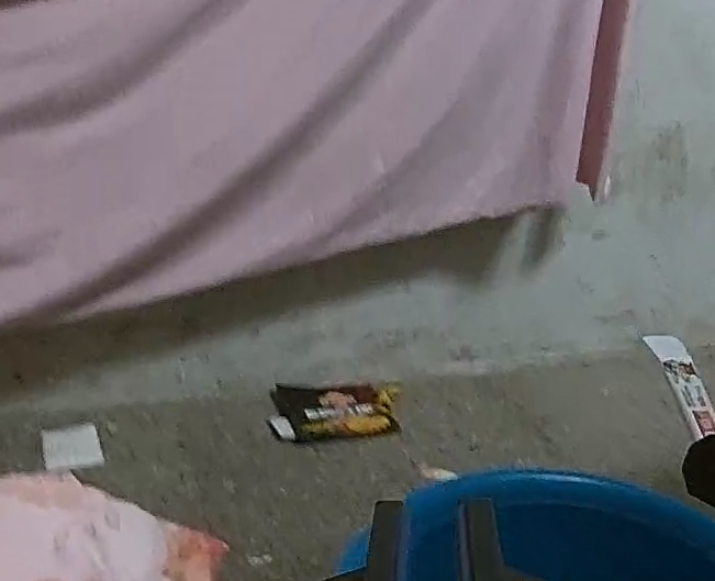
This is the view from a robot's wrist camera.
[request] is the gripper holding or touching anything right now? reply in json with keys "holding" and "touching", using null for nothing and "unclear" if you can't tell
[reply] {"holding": null, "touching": "unclear"}
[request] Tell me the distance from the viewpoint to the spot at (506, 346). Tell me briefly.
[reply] I'd say 1367mm.
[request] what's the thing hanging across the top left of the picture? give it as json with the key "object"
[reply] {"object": "pink cloth"}
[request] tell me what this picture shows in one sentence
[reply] a pink cloth hangs against a pale, worn wall above a grey floor with a dark and yellow wrapper, a white piece of something and a white printed item on it, and a blue tub sits in front near the gripper.
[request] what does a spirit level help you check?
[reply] it shows whether a surface is perfectly horizontal or vertical.
